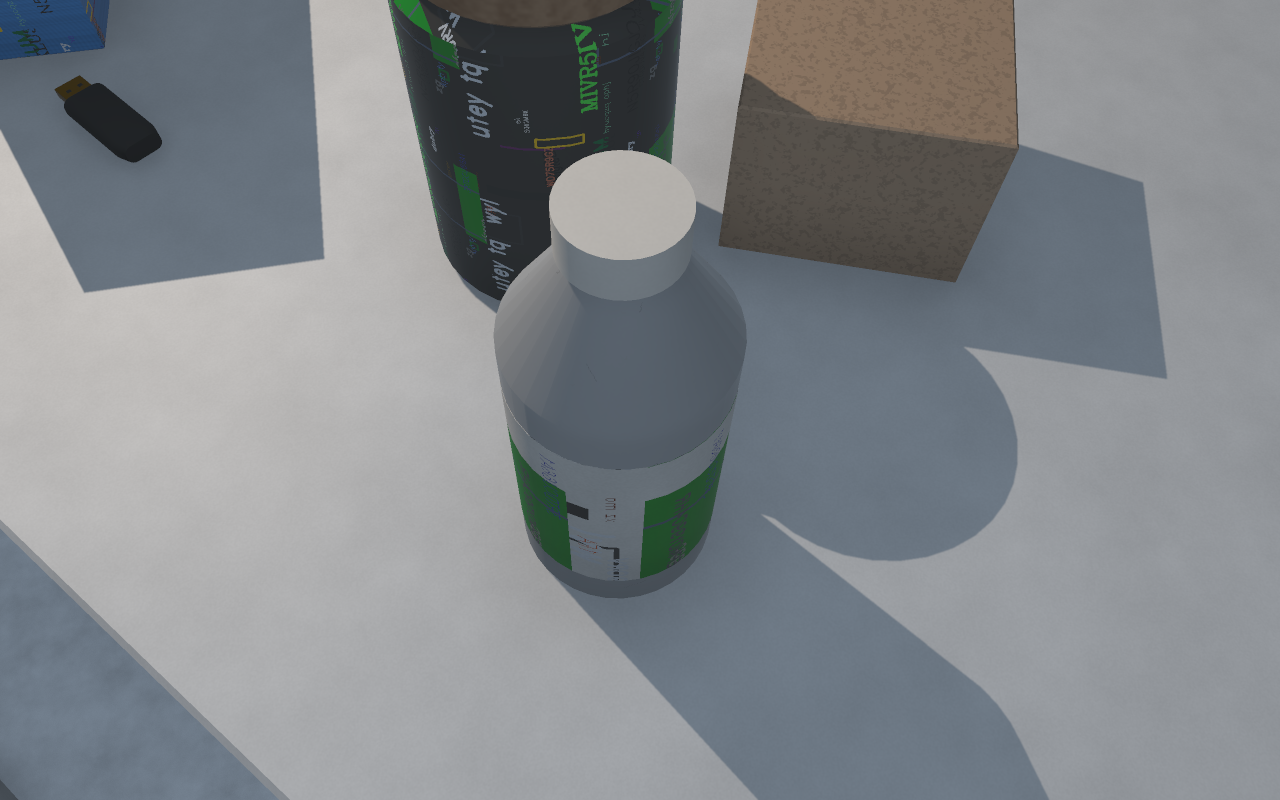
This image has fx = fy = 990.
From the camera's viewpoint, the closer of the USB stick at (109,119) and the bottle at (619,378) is the bottle.
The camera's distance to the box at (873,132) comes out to 32 cm.
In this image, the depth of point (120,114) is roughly 40 cm.
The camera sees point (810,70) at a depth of 33 cm.
